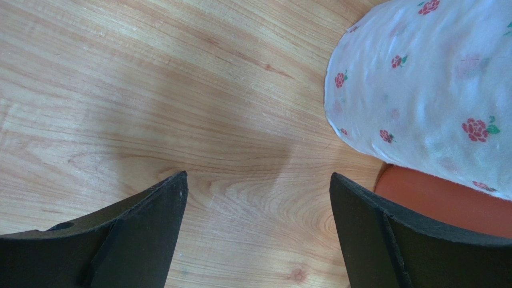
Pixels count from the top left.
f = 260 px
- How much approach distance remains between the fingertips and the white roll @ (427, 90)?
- 0.007 m
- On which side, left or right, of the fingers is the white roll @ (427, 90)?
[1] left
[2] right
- 2
